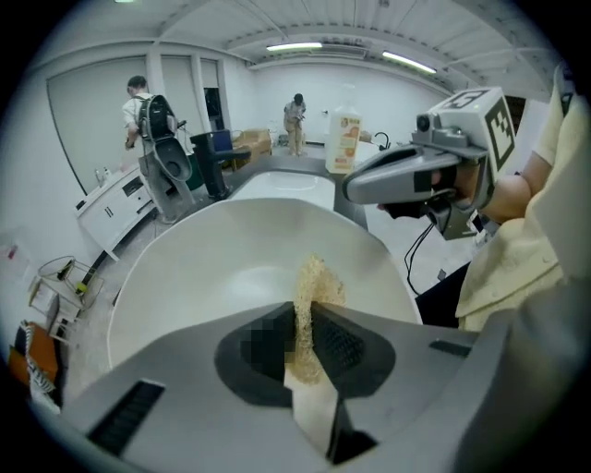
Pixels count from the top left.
What's the depth to the surface at (208, 285), in centimetres? Tell me briefly.

19 cm or so.

What's the depth to the surface at (401, 240), in centimetres? Tell me briefly.

130 cm or so.

What's the depth to the surface at (199, 178), in centimetres? Tell me briefly.

204 cm or so.

What's the depth to the surface at (306, 120), in centimetres? Tell me briefly.

349 cm or so.

What's the depth to the surface at (209, 215), in centimetres? Tell me briefly.

18 cm or so.

What's the depth to the surface at (223, 218), in centimetres? Tell me briefly.

20 cm or so.

How far is the surface at (199, 178) to the surface at (223, 218), in centimetres? Tell me briefly.

Roughly 263 cm.

